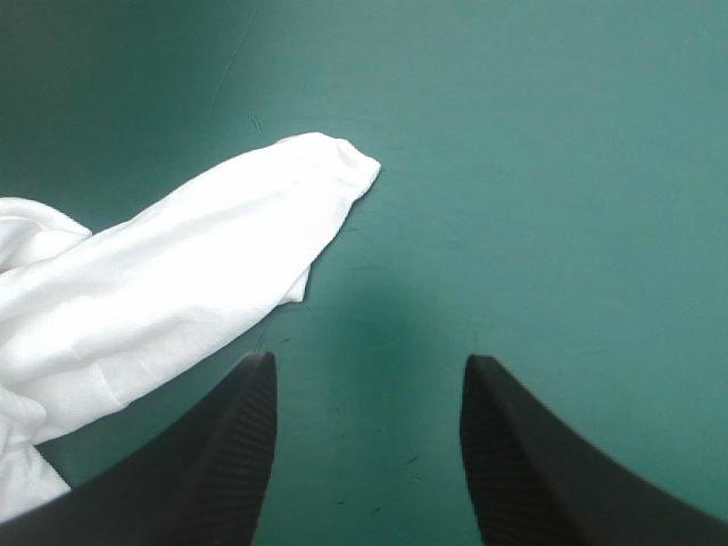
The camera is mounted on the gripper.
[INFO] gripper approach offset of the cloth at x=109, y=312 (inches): 6.4
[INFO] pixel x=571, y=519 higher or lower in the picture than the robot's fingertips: lower
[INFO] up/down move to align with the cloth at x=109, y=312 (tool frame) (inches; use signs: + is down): 2.6
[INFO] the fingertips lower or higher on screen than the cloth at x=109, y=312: lower
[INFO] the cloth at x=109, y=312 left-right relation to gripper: left
